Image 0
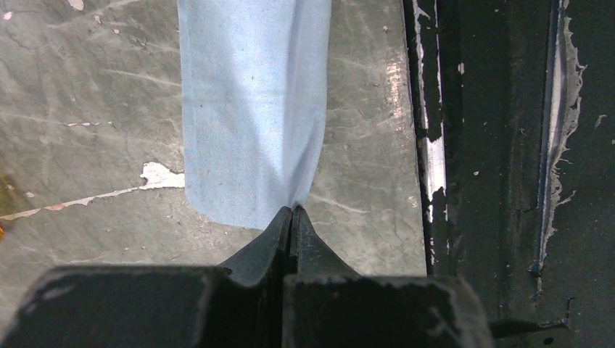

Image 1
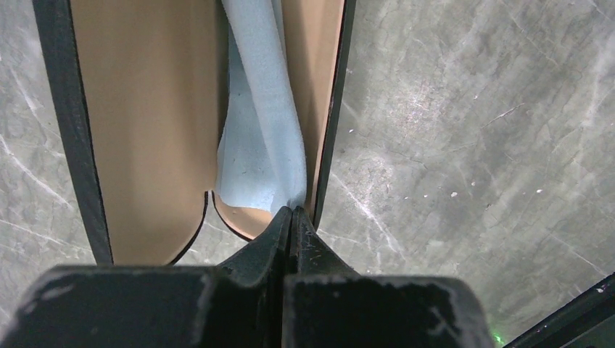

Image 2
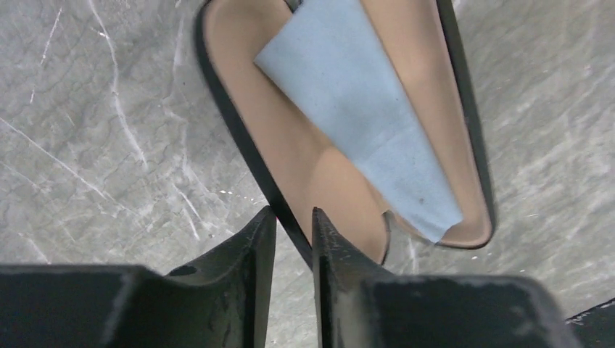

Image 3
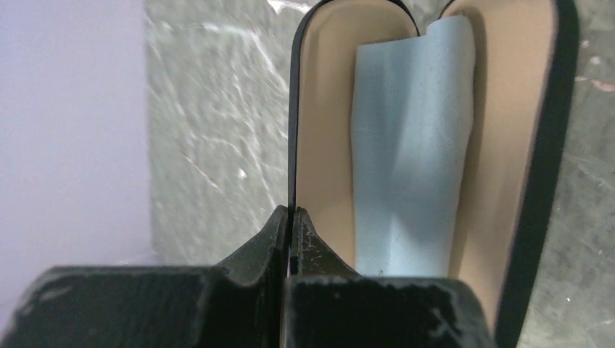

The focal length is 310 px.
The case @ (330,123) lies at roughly 13.9 cm from the camera.
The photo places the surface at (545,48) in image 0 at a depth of 13.9 cm.
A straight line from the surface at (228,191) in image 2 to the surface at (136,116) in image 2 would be 6.3 cm long.
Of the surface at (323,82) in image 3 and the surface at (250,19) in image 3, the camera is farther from the surface at (250,19) in image 3.
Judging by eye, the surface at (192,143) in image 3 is 42.9 cm from the camera.
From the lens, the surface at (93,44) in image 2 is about 14.7 cm away.
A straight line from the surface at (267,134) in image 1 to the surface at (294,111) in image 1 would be 1.6 cm long.
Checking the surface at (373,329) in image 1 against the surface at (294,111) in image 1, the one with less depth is the surface at (373,329) in image 1.
